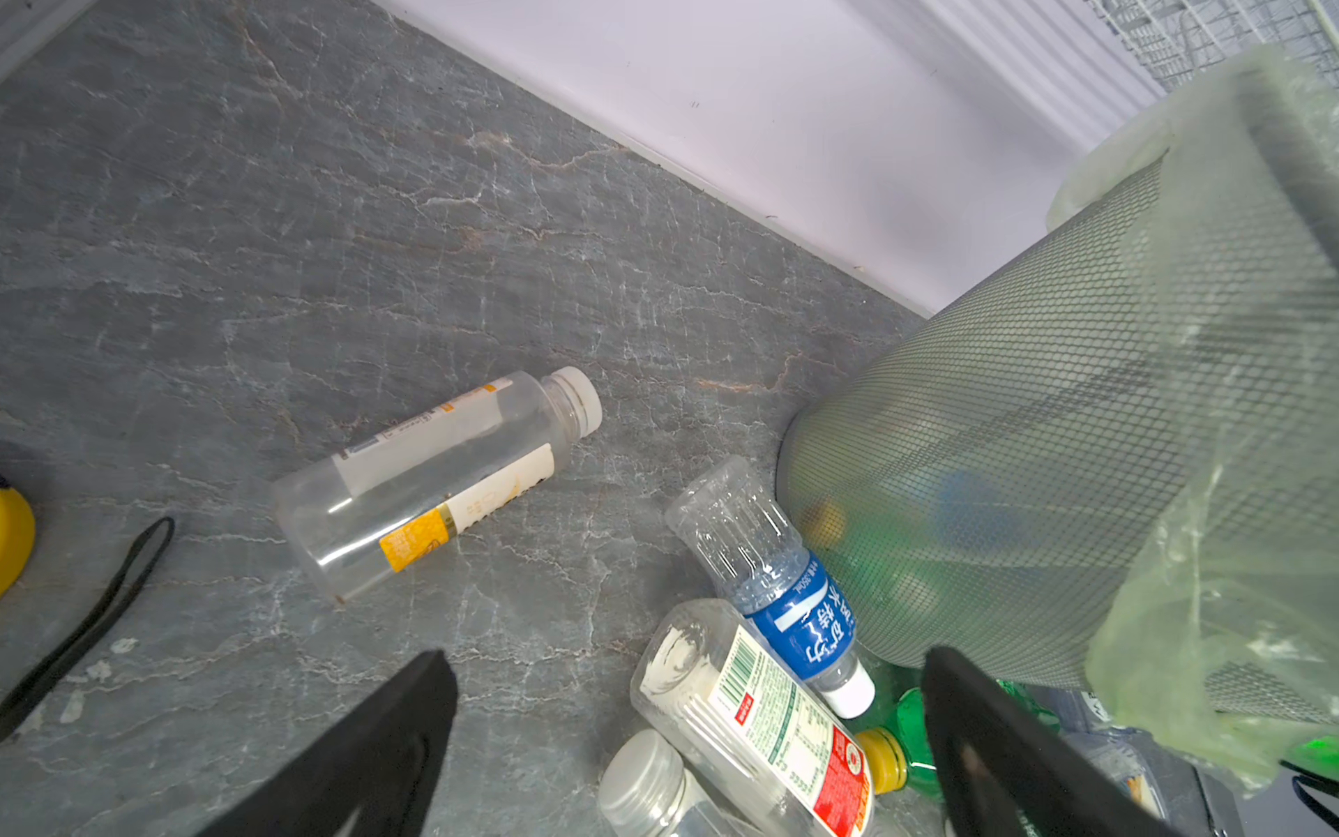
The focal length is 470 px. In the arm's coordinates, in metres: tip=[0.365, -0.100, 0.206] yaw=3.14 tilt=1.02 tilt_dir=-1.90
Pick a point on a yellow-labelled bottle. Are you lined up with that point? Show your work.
Yellow-labelled bottle: at (435, 478)
Spot straight below the gripper: (507, 670)
Error right in the picture ≈ -0.052 m
Error up in the picture ≈ 0.074 m
Picture right, in the arm's axes = (cos(yaw), sin(yaw)) = (cos(3.14), sin(3.14)) = (-1.000, 0.002)
Picture up, in the arm's axes = (-sin(yaw), cos(yaw)) = (-0.002, -1.000)
Move = error right × picture right + error up × picture up = -0.052 × (-1.000, 0.002) + 0.074 × (-0.002, -1.000) = (0.052, -0.074) m
Goal = tip + move = (0.365, -0.100) + (0.052, -0.074) = (0.417, -0.174) m
Length of the move = √(0.052² + (-0.074)²) = 0.090 m
Lined up (within 0.02 m)? 0.090 ≥ 0.02, so no
